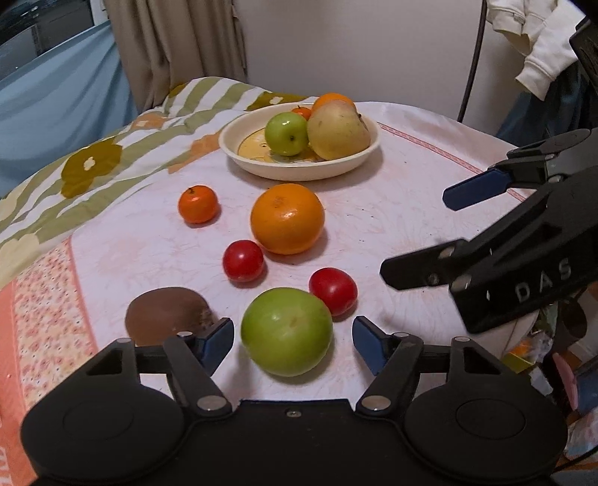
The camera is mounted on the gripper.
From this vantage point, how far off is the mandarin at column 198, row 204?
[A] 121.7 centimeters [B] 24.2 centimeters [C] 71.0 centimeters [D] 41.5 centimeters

[B]

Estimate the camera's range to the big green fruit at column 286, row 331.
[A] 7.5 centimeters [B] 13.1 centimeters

[B]

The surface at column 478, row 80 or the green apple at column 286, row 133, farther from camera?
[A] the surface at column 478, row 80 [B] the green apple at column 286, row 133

[A]

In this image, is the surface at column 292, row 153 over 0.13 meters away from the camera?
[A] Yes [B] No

[A]

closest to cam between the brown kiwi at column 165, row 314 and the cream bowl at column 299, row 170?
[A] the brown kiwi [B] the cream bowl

[A]

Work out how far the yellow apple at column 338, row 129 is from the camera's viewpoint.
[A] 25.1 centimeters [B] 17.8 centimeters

[A]

